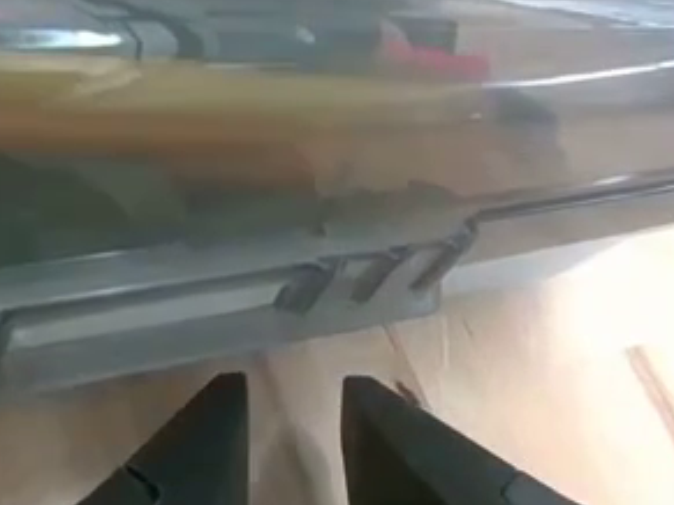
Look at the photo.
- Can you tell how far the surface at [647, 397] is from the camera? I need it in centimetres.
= 15
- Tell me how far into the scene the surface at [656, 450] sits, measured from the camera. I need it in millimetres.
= 147
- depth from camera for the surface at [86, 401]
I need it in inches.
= 4
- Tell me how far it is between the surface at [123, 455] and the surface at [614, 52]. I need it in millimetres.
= 82
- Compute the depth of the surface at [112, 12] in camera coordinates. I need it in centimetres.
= 7
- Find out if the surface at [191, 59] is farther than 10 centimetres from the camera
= no
